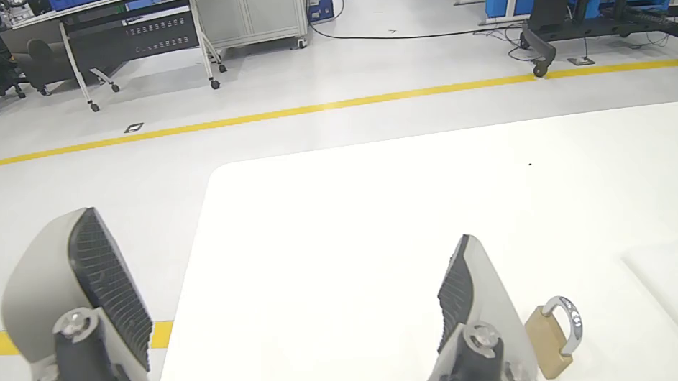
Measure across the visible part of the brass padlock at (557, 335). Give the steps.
Real size ≈ 4.6 cm
Opposite edges: (545, 303), (568, 364)
Apparent size = √((568 − 545)² + (364 − 303)²) = 65 px
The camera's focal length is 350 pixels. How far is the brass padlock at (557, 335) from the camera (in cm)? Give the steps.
Distance from the camera = focal length × real size ÷ apparent size = 350 × 4.6 ÷ 65 = 24.8 cm
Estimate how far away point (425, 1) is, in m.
3.19
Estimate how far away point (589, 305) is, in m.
0.28
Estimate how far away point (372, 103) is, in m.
2.06
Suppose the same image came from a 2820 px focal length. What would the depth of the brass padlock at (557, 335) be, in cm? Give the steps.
Distance from the camera = focal length × real size ÷ apparent size = 2820 × 4.6 ÷ 65 = 199.6 cm
